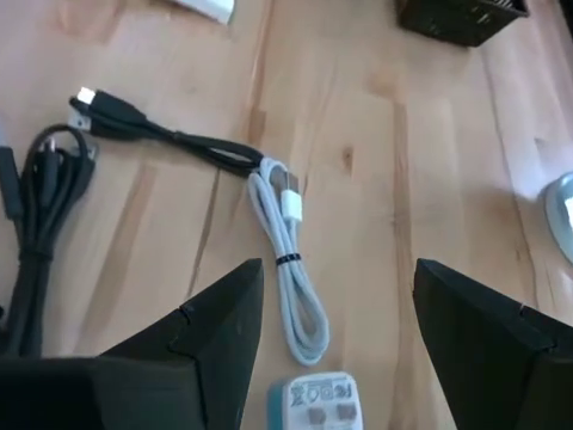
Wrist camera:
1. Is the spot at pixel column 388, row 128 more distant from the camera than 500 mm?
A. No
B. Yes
A
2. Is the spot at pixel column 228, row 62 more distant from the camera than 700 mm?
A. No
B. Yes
A
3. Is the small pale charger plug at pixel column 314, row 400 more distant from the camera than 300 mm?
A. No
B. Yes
A
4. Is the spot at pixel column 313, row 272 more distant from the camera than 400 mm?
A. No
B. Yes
A
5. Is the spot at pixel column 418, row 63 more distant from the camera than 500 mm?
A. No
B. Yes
A
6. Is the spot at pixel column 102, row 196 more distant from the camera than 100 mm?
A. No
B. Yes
B
